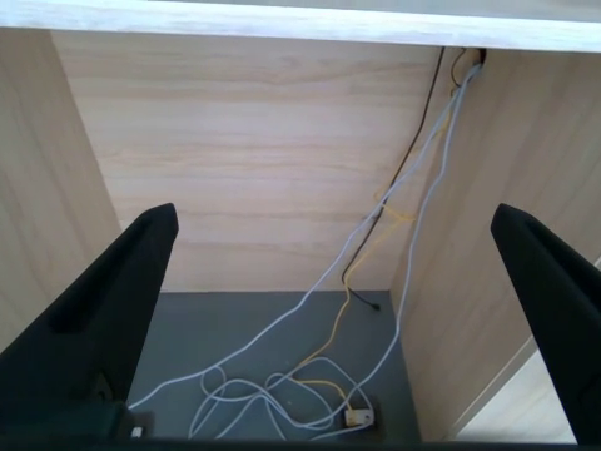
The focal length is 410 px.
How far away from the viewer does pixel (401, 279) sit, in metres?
1.249 metres
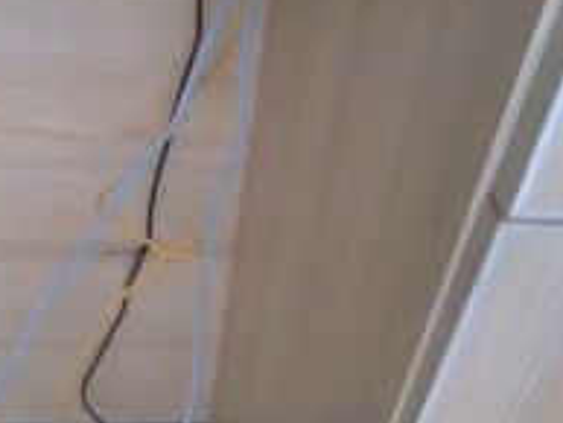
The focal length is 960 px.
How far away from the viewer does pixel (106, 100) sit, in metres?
0.969 metres
